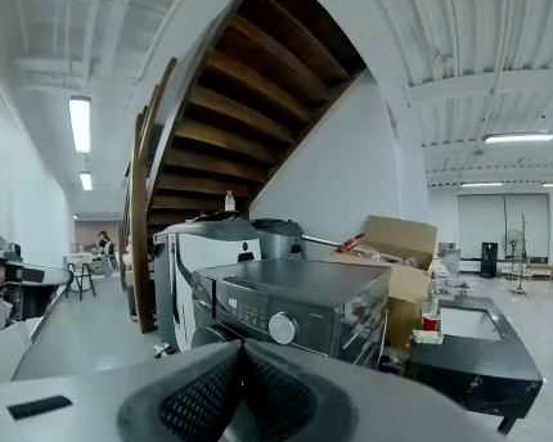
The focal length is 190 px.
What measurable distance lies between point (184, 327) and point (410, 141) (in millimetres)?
2627

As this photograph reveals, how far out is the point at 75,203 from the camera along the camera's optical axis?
2.757 m

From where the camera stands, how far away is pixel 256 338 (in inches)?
16.42

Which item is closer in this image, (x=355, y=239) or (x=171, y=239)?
(x=171, y=239)

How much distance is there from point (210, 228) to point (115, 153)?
2.957 m

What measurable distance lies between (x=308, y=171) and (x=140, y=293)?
210.7cm

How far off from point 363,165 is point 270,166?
38.84 inches

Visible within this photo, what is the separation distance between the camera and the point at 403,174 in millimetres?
1620

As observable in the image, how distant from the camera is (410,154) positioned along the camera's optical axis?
1770 mm

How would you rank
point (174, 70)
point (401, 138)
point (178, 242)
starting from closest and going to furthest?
point (178, 242) < point (174, 70) < point (401, 138)

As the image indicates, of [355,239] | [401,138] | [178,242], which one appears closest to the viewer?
[178,242]

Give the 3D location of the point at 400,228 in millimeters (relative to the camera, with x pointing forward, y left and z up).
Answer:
(1425, -973, -37)

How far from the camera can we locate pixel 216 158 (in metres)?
1.757

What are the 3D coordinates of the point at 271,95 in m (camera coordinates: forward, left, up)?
(1.439, 0.012, 1.004)

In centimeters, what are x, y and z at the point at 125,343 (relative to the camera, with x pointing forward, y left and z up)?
(123.5, 136.8, -111.7)

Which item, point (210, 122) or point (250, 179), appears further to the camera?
point (250, 179)

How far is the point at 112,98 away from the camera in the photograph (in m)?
1.476

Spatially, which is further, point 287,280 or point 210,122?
point 210,122

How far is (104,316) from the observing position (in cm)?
167.3

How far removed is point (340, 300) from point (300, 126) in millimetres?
1954

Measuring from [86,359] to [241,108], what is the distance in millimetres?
2444

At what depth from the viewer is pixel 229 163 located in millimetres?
1875

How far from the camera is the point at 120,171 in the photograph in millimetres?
2974
